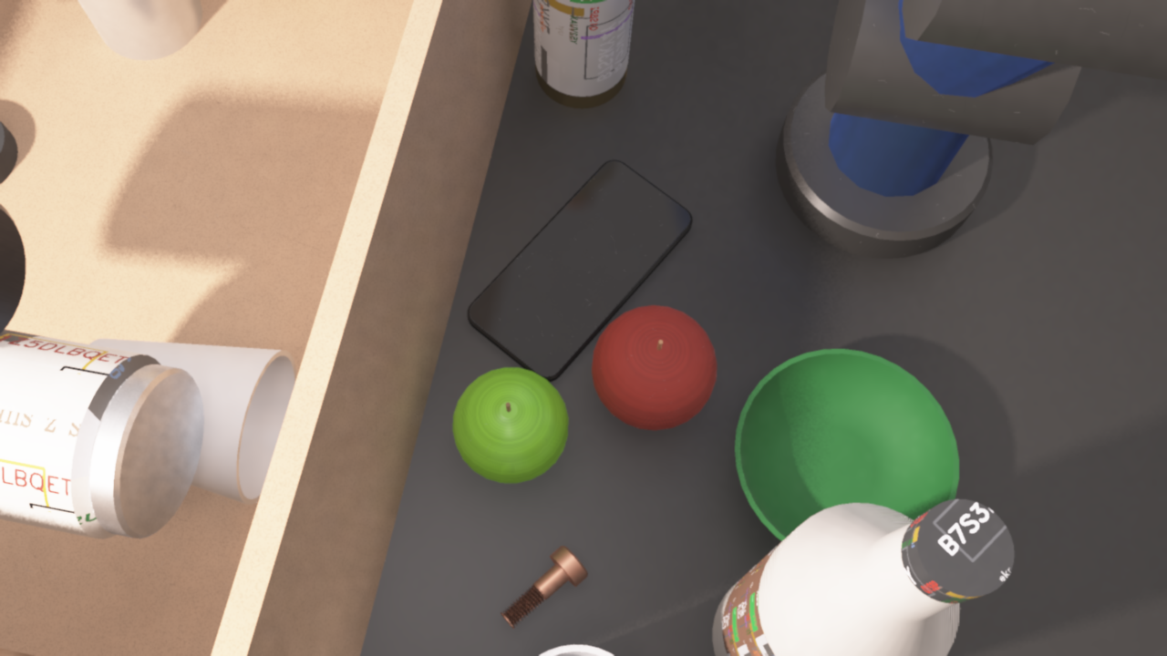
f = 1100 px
The actual distance between the bowl @ (842, 440) and the phone @ (579, 270) is close to 19.2 cm.
The camera's distance to the point at (167, 77) is greater than its distance to the jar @ (94, 437) by 24.9 cm.
The 3D distance between the point at (167, 77) and the point at (448, 314) comes to 26.0 cm.
From the viewpoint of this photo, the phone @ (579, 270) is 68.8 cm away.
Of the two, the bolt @ (548, 584) and the point at (153, 104), the farther is the point at (153, 104).
